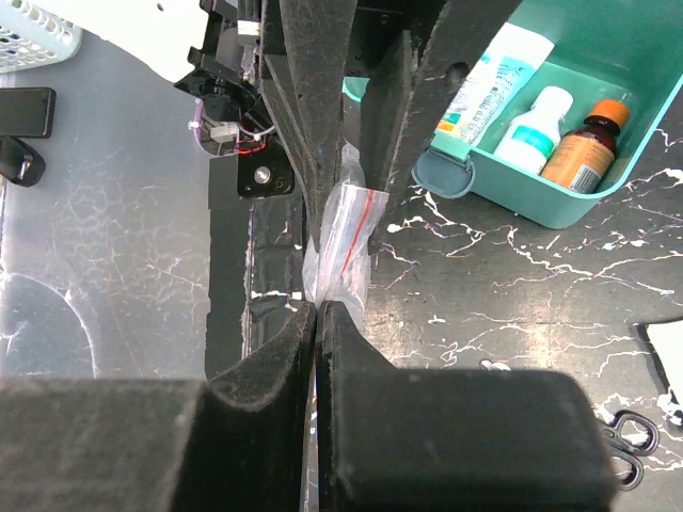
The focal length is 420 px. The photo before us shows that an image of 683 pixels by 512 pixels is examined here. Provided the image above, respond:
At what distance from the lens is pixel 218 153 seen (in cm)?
51.1

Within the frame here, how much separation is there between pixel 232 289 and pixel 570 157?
0.360 meters

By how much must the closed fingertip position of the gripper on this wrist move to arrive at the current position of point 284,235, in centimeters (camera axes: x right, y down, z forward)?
(-5.6, -4.4, 31.9)

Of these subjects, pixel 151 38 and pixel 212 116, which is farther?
pixel 212 116

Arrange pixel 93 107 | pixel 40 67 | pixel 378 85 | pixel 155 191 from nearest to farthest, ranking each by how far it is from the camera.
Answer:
pixel 378 85 → pixel 155 191 → pixel 93 107 → pixel 40 67

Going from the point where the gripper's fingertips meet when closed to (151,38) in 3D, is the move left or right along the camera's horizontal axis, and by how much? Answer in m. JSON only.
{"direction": "left", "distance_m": 0.143}

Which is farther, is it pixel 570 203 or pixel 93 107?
pixel 93 107

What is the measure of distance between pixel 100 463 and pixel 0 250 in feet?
2.520

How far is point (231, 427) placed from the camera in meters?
0.046

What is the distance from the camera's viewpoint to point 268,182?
47.7 centimetres

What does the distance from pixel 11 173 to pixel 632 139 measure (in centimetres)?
75.0

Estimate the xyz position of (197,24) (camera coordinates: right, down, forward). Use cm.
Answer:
(-11.8, -19.3, 34.0)

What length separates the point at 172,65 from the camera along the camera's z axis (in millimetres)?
350

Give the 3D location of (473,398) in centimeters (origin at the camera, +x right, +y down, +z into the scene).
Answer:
(1.0, 1.1, 3.3)

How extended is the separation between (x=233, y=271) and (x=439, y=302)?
23.3cm

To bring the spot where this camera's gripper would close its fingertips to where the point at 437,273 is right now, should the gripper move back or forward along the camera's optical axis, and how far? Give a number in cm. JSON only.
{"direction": "forward", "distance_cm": 25.8}

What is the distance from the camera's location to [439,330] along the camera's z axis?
1.311 feet

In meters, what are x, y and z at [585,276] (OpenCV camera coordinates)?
(0.214, 0.015, 0.366)

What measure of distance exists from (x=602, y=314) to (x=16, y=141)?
775 mm

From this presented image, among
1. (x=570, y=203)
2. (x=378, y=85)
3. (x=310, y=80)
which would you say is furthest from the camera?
(x=570, y=203)

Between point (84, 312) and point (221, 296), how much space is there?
0.214 m

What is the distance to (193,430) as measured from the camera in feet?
0.118

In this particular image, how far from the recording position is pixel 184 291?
0.500m

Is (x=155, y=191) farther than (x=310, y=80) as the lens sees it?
Yes

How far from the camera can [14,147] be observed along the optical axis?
0.600 metres

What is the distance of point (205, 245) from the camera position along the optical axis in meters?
0.498

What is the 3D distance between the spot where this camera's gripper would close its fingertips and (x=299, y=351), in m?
0.052
